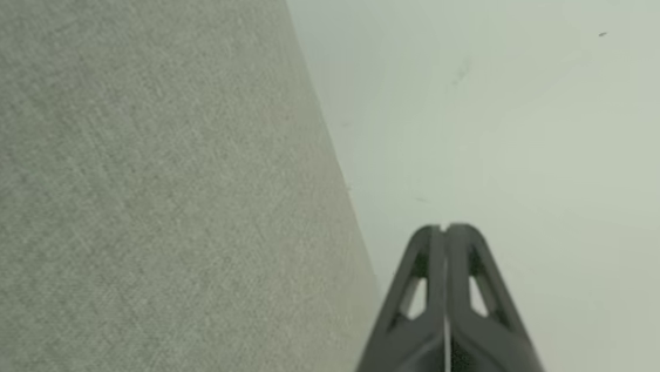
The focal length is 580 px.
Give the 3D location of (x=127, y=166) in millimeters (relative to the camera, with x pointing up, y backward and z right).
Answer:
(7, -201, -66)

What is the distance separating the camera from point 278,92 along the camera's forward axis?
1.039 ft

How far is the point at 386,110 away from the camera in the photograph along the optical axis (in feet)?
2.16

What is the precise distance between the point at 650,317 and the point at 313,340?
61.4 centimetres

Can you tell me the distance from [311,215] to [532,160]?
15.85 inches

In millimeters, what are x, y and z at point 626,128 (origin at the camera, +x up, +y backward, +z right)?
(63, -593, 324)

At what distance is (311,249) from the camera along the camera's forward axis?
318 millimetres

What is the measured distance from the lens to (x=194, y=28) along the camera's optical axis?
0.811 ft

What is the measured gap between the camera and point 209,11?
10.32 inches

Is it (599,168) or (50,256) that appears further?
(599,168)

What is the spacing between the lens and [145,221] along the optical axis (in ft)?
0.67

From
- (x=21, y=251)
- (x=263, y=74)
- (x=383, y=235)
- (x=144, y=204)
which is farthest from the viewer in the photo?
(x=383, y=235)

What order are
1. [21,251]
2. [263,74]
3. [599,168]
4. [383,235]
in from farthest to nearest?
[383,235], [599,168], [263,74], [21,251]

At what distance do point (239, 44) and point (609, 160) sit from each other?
495 millimetres

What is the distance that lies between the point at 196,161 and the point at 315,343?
0.12 m

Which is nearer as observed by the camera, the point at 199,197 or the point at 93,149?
the point at 93,149

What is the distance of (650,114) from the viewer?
0.58m

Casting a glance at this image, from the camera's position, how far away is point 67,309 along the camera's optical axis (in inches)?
6.83

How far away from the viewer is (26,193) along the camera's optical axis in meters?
0.17

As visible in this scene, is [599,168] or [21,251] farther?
[599,168]

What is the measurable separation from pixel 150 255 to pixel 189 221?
0.95 inches

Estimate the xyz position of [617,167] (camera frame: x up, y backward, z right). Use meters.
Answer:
(0.020, -0.622, 0.327)

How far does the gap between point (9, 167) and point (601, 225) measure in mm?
656
